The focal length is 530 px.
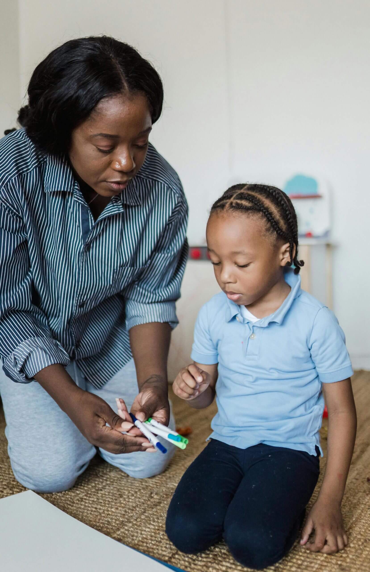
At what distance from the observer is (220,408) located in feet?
3.32

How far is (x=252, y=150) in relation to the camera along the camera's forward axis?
2412mm

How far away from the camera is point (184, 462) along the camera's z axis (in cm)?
129

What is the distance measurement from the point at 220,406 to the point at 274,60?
6.00 ft

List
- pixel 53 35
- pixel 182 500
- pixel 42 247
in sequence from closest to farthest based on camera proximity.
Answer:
pixel 182 500 < pixel 42 247 < pixel 53 35

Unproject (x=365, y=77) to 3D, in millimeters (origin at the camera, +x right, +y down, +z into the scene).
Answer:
(740, -854, 2188)

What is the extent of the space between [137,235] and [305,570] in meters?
0.71

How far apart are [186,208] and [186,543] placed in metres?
0.71

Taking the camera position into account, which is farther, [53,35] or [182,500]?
[53,35]

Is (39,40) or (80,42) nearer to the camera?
(80,42)

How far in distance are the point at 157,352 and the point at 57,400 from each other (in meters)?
0.25

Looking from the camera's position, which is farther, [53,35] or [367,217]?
[53,35]

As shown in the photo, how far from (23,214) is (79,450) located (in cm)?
53

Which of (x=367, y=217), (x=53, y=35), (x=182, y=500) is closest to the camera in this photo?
(x=182, y=500)

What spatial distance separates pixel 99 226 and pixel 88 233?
1.0 inches

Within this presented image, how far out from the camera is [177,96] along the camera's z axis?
254cm

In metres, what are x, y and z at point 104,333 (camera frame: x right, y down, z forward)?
(-0.19, 0.11, 1.26)

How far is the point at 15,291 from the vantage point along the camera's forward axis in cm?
107

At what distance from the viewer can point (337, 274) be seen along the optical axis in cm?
230

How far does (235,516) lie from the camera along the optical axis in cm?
84

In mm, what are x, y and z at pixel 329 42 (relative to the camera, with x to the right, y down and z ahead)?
(605, -1016, 2230)

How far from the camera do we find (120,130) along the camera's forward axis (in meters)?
0.88

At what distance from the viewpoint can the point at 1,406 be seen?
1.79 m
